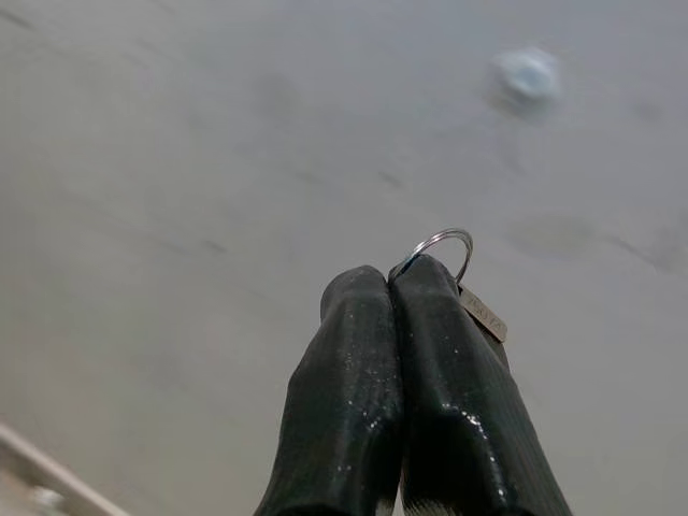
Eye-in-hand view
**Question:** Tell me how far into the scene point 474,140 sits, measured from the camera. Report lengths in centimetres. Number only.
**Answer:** 43.7

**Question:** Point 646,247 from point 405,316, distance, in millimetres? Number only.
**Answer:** 441

